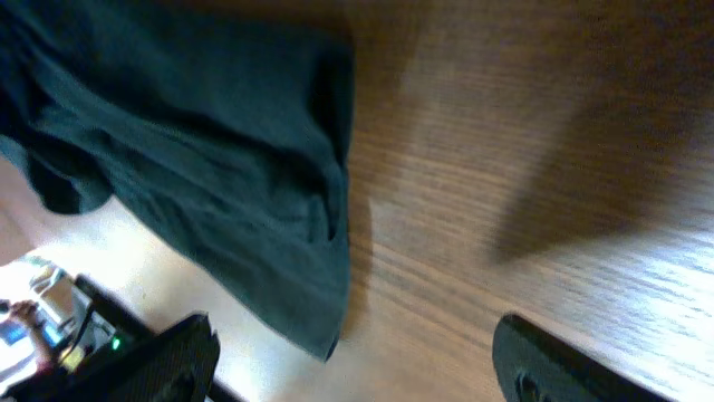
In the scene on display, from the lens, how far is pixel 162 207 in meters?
0.212

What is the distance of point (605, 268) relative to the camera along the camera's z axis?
0.087m

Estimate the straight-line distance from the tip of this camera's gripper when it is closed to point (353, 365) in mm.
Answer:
114

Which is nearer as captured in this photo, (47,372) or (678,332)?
(678,332)

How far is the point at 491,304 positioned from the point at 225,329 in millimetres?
245

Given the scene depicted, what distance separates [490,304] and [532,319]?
0.013 metres

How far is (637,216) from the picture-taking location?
7.7cm

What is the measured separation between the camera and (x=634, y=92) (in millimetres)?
66

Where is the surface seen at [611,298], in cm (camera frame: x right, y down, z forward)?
(6.5, 2.5, 9.0)

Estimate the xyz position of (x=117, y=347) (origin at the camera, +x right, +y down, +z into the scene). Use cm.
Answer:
(-33.9, 21.3, 51.6)

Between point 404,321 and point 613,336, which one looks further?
point 404,321

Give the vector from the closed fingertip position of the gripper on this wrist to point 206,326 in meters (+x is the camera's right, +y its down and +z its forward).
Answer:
(-0.037, -0.002, -0.003)

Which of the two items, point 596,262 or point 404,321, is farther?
point 404,321

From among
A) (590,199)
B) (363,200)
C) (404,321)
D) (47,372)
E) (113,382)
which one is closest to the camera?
(113,382)

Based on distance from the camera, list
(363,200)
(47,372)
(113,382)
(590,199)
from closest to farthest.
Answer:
(113,382)
(590,199)
(363,200)
(47,372)

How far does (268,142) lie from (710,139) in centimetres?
10.7

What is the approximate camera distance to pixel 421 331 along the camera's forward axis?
0.143 metres

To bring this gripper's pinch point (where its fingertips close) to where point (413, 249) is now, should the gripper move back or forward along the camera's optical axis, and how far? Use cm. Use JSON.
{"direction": "forward", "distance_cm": 2.6}

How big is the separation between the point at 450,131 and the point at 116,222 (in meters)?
0.319

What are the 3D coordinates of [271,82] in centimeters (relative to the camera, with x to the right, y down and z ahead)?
(-2.4, -3.4, 10.6)

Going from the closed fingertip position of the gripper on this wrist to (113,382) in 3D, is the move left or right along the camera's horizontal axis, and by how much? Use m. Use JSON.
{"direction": "left", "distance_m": 0.039}

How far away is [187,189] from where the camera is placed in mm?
169

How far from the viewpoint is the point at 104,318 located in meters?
0.543

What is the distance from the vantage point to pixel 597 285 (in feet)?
0.296

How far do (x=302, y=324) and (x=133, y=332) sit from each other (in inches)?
18.05

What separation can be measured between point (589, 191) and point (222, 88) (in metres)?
0.108

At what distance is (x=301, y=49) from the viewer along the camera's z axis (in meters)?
0.097
